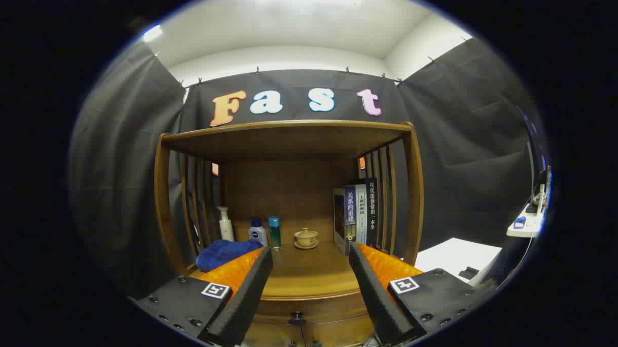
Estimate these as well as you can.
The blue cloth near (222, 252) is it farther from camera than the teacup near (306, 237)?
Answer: no
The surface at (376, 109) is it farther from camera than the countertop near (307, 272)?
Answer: yes
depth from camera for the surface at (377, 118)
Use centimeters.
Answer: 113.8 cm
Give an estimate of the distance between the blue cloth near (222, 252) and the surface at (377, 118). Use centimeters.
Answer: 130.7 cm
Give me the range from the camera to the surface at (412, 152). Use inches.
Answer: 12.2 in
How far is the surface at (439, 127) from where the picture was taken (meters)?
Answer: 0.943 m
